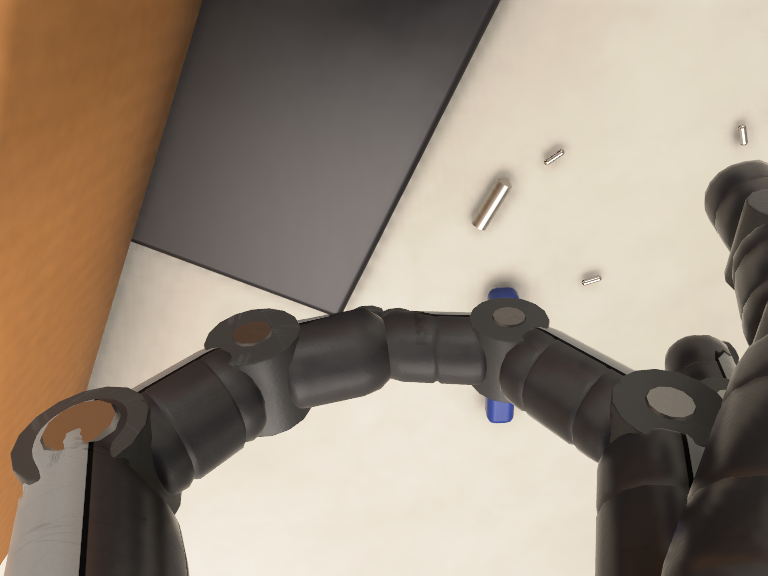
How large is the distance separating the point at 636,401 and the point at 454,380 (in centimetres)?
3.6

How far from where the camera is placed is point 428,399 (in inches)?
12.85

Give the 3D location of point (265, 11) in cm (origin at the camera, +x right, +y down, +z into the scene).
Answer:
(-4.6, -10.6, 20.7)

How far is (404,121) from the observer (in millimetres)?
229

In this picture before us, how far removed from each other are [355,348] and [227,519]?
336mm

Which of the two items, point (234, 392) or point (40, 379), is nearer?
point (234, 392)

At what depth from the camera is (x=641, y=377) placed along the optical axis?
3.61 inches

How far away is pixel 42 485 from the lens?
7.9cm

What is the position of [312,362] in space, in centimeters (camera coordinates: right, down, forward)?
(-1.4, 1.5, 10.7)

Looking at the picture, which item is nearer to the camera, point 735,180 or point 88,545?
point 88,545

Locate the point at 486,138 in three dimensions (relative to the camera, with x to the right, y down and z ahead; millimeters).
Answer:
(46, -67, 243)

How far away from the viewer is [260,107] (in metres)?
0.23

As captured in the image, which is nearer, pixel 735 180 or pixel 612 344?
pixel 735 180

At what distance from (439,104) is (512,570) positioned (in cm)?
36.4

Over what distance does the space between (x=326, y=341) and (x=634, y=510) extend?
0.200 feet

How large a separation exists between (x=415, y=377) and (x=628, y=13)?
0.19m

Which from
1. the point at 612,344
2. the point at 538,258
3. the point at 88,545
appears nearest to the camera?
the point at 88,545

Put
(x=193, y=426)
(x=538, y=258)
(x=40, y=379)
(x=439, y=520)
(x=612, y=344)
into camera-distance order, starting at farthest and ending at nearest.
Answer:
(x=439, y=520), (x=612, y=344), (x=538, y=258), (x=40, y=379), (x=193, y=426)

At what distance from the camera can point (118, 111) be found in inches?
6.65

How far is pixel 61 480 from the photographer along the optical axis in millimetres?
79

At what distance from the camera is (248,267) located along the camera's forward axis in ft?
0.88

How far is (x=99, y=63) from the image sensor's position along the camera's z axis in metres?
0.14

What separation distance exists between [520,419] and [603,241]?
0.13 m
